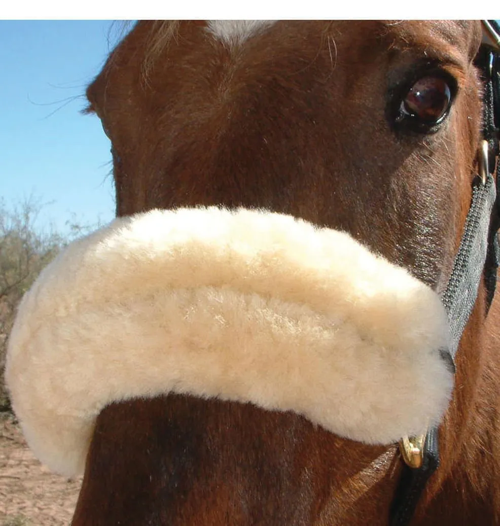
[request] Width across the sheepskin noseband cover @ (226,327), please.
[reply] Approximately 10.0 centimeters.
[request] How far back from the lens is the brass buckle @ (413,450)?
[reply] Approximately 52.2 centimeters.
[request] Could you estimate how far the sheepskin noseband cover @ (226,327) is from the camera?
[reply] Approximately 45.8 centimeters.
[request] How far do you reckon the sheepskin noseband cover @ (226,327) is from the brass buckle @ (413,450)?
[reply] Approximately 14.9 centimeters.
